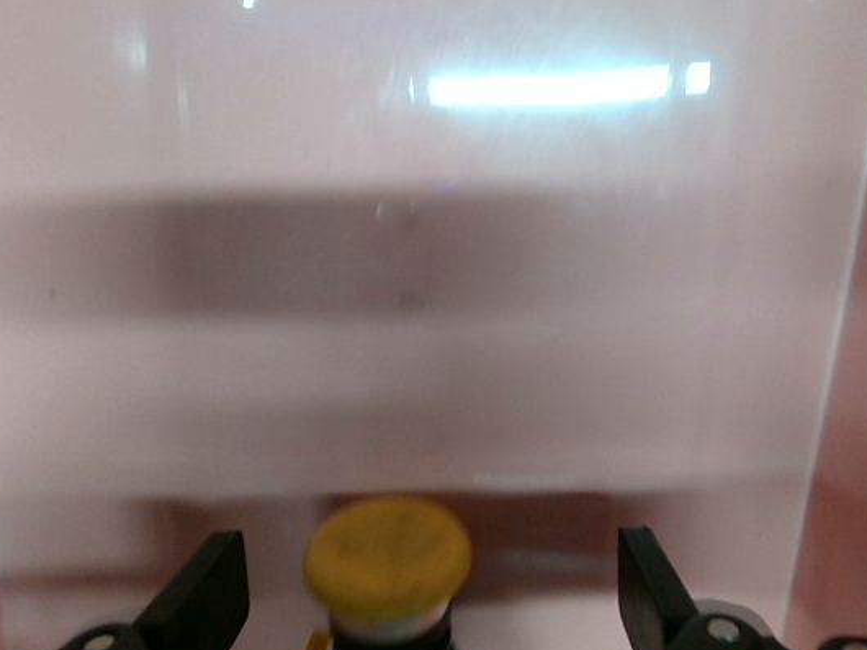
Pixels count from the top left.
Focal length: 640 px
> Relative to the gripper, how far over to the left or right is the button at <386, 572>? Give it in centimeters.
left 1.0
